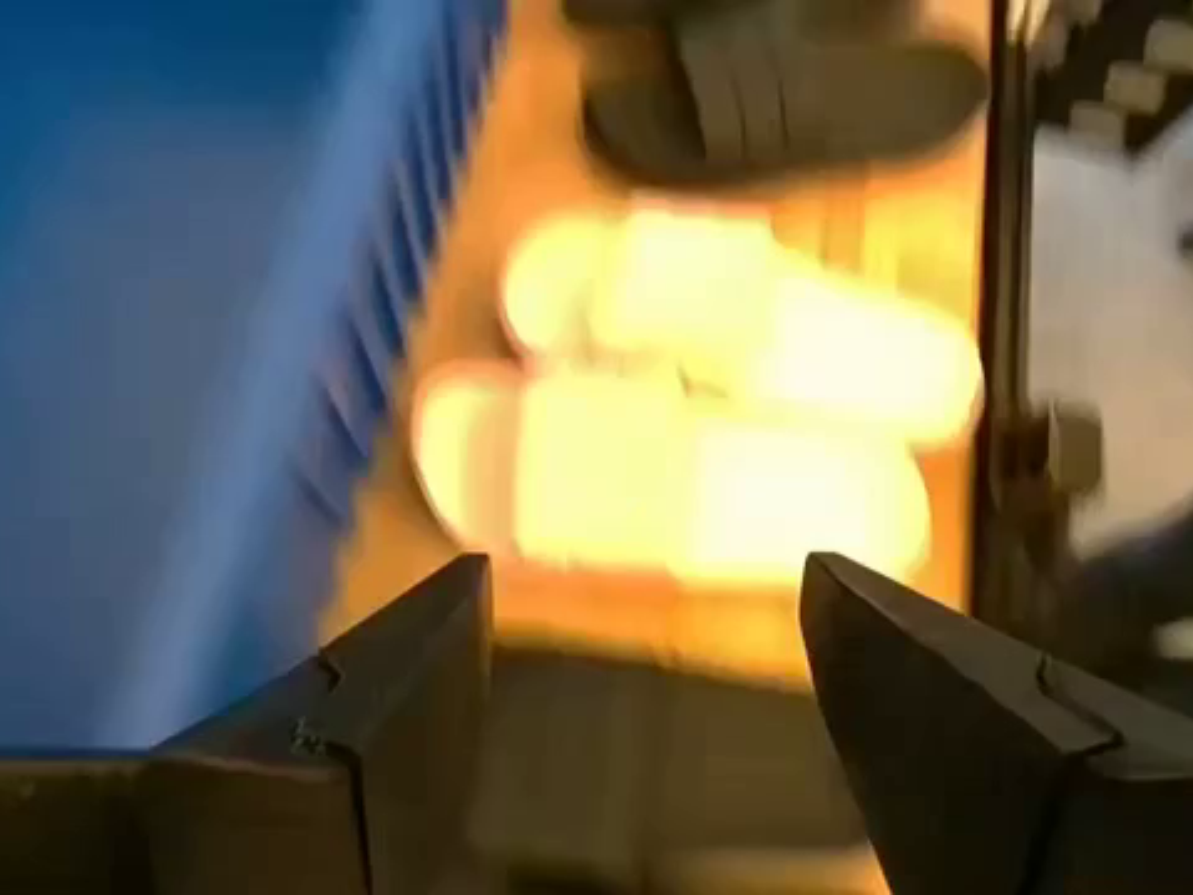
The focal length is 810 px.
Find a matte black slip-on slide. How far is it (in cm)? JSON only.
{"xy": [771, 103], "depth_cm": 42.7}
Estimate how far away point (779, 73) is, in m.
0.427
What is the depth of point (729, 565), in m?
0.374
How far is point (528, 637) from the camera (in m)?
0.383
